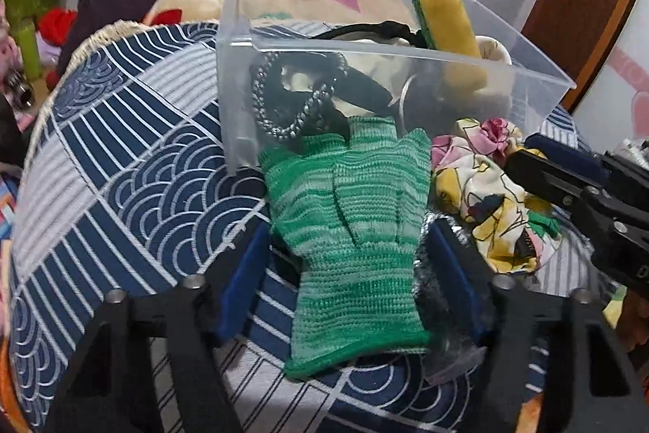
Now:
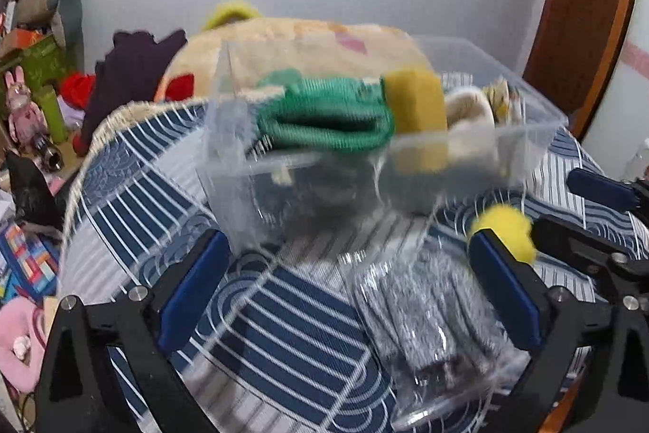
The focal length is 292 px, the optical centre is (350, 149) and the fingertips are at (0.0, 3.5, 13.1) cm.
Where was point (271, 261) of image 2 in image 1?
[270, 184]
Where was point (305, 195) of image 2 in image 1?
[324, 106]
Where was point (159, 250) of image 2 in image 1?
[136, 167]
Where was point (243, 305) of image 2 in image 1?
[235, 233]
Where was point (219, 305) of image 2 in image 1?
[207, 231]
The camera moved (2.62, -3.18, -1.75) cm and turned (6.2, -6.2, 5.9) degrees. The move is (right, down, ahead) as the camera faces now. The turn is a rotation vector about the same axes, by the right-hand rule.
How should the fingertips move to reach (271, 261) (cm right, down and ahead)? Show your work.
Same point in image 1: (270, 184)
Lens distortion: too large to triangulate
Estimated depth ≈ 16.5 cm
Right of the camera ≈ -4.8 cm
Down from the camera ≈ 6.9 cm
Offset = (right, down, depth) − fingertips = (-4.8, 6.9, 16.5) − (0.0, 3.5, 13.1) = (-4.8, 3.4, 3.4) cm
If I closed now, would that point be between the fingertips? no
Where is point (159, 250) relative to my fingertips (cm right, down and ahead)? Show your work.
Same point in image 1: (136, 167)
Lens distortion: too large to triangulate
Estimated depth ≈ 15.5 cm
Right of the camera ≈ -12.6 cm
Down from the camera ≈ 6.7 cm
Offset = (right, down, depth) − fingertips = (-12.6, 6.7, 15.5) − (0.0, 3.5, 13.1) = (-12.6, 3.2, 2.4) cm
If I closed now, would that point be between the fingertips? no
